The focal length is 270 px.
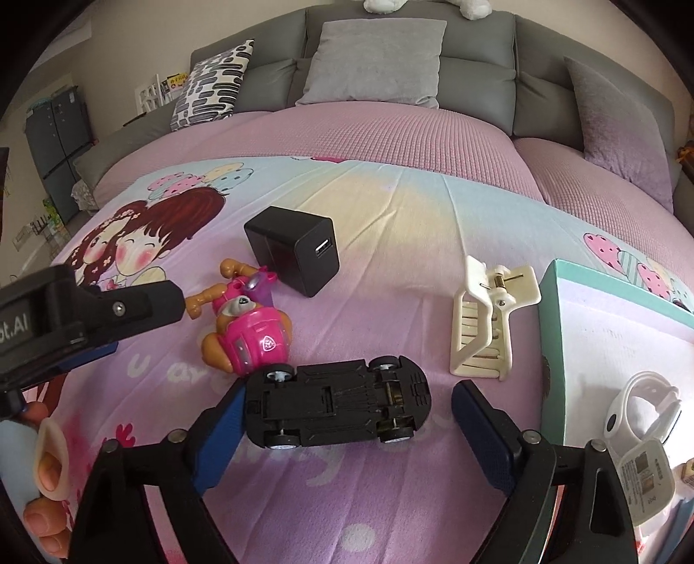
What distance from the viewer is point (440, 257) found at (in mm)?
170

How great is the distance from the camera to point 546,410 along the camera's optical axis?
0.09 metres

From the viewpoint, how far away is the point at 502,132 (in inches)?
20.38

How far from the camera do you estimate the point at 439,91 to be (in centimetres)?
54.7

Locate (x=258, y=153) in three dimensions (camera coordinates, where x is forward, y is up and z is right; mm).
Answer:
(362, 247, -151)

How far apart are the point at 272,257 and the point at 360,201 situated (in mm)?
105

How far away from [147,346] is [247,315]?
0.330 feet

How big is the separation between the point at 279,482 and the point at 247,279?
104 millimetres

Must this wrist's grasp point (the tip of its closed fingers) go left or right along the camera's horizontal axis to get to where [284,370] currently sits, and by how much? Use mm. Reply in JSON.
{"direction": "left", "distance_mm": 28}

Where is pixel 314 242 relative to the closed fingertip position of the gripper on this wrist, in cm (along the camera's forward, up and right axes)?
(0.8, 7.0, -2.1)

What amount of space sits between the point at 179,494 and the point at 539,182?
0.55 meters

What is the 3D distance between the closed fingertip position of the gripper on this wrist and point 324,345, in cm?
2.3

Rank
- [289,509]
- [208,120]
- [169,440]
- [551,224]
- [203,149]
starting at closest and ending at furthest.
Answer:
1. [169,440]
2. [289,509]
3. [551,224]
4. [203,149]
5. [208,120]

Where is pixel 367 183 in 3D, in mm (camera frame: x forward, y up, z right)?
(236, 117, 15)

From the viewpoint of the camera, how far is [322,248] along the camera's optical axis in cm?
14.5

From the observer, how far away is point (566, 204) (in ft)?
0.92

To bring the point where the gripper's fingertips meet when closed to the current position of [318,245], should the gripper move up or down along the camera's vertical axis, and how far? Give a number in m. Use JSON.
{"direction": "up", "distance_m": 0.070}

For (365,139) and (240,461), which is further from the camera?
(365,139)

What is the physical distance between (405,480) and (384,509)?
0.02m

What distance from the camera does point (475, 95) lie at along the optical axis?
0.53 metres

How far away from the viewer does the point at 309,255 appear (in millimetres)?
139

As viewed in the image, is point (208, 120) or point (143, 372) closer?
point (143, 372)

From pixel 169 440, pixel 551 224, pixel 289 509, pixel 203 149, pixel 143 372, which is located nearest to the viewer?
pixel 169 440

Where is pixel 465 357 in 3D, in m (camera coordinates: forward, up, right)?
(0.109, -0.023, 0.050)

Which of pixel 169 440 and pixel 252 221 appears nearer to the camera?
pixel 169 440

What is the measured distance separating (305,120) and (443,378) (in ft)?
1.82

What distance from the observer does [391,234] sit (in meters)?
0.19
